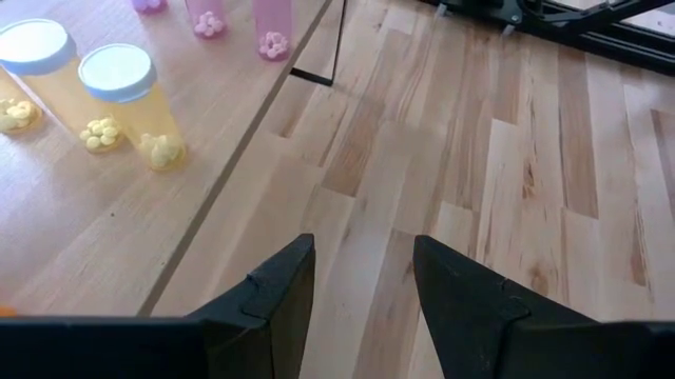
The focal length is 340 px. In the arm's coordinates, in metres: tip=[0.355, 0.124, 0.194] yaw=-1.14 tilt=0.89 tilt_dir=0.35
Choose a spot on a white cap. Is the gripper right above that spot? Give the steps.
White cap: pixel (38, 48)
Spot straight below the gripper: (327, 341)
Offset right in the image ≈ -0.130 m
Offset up in the image ≈ 0.075 m
Image right, in the arm's axes = (cos(yaw), sin(yaw)) = (cos(-1.14), sin(-1.14)) = (0.418, -0.909)
Image up, in the arm's axes = (-sin(yaw), cos(yaw)) = (0.909, 0.418)
Move = offset right × image right + offset up × image up = -0.130 × (0.418, -0.909) + 0.075 × (0.909, 0.418) = (0.014, 0.150) m
Target = tip + move = (0.355, 0.124) + (0.014, 0.150) = (0.369, 0.274) m
Length of the move = √(0.014² + 0.150²) = 0.151 m
Lined up (within 0.02 m)? 0.151 ≥ 0.02, so no
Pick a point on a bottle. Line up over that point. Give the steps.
Bottle: pixel (118, 72)
Spot straight below the gripper: (327, 341)
Offset right in the image ≈ -0.098 m
Offset up in the image ≈ 0.068 m
Image right, in the arm's axes = (cos(yaw), sin(yaw)) = (cos(-1.14), sin(-1.14)) = (0.418, -0.909)
Image up, in the arm's axes = (-sin(yaw), cos(yaw)) = (0.909, 0.418)
Move = offset right × image right + offset up × image up = -0.098 × (0.418, -0.909) + 0.068 × (0.909, 0.418) = (0.021, 0.118) m
Target = tip + move = (0.355, 0.124) + (0.021, 0.118) = (0.376, 0.242) m
Length of the move = √(0.021² + 0.118²) = 0.120 m
Already lined up (within 0.02 m)? 0.120 ≥ 0.02, so no
